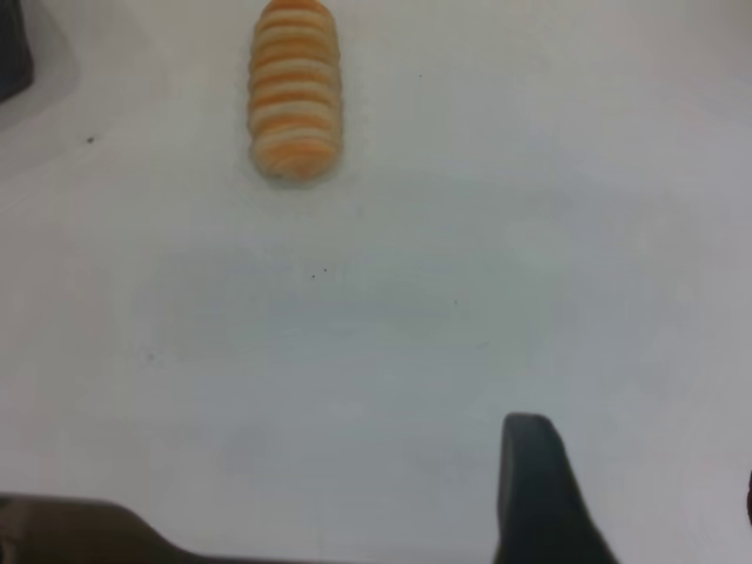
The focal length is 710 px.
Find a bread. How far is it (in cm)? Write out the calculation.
Pixel: (297, 88)
Opposite edges: (249, 91), (342, 91)
Size in the image = 342 - 249 = 93 px
Actual size ≈ 6.4 cm
Distance = focal length * actual size / size in the image = 710 * 6.4 / 93 = 48.9 cm
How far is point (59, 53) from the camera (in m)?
0.55
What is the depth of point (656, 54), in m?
0.55
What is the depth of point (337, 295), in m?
0.46
